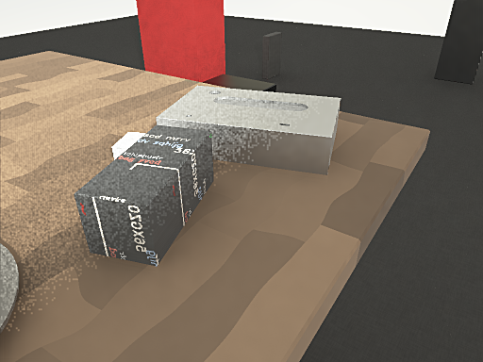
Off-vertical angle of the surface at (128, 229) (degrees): 0
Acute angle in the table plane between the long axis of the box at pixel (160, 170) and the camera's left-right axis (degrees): 74
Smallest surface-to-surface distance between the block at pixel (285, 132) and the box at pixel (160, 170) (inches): 1.7
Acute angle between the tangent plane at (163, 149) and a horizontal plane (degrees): 0
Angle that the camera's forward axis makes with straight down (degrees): 59
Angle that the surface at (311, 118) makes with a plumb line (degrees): 90
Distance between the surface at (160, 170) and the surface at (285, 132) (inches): 5.7
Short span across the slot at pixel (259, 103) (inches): 1.1
